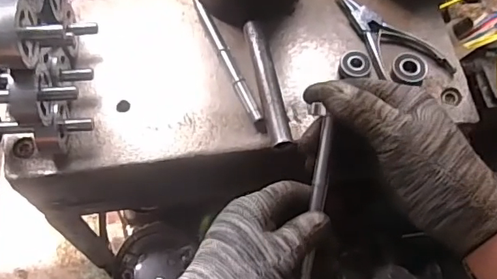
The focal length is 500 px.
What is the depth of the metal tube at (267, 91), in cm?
48.6
